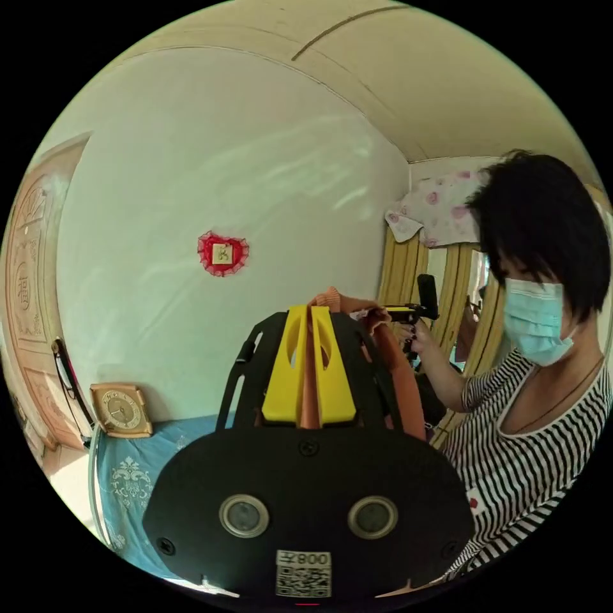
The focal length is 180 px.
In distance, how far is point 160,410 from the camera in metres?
0.957

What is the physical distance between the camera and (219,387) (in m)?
1.243
